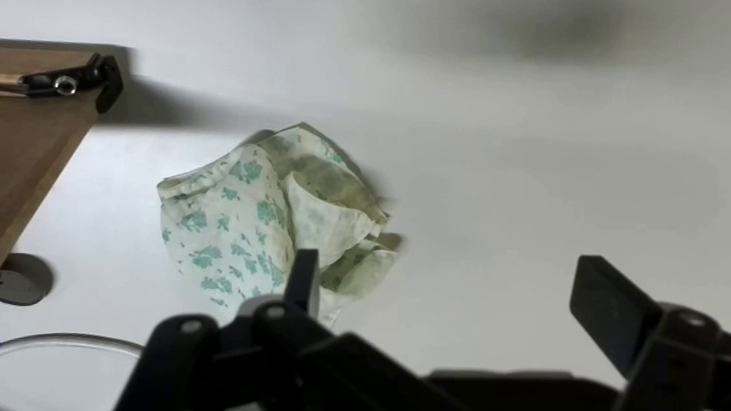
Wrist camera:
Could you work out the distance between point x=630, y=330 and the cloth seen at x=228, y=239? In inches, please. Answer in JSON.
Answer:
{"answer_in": 10.7}
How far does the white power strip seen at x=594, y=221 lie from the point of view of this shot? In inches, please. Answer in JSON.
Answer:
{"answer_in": null}
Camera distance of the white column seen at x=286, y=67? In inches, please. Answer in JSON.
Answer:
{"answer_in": null}
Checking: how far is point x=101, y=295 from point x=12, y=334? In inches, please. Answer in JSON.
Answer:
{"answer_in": 3.3}
